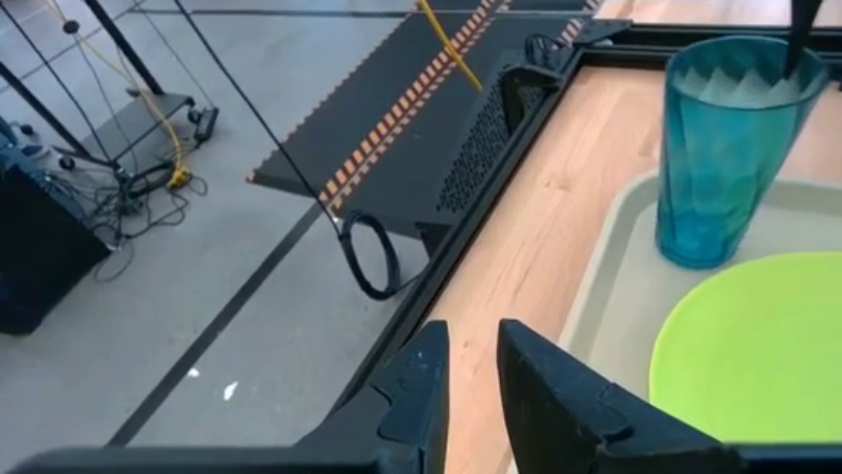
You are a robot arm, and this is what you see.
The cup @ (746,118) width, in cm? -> roughly 8.1 cm
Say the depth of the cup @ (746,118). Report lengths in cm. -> Looks like 28.7 cm.
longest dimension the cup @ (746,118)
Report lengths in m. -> I'd guess 0.159 m.
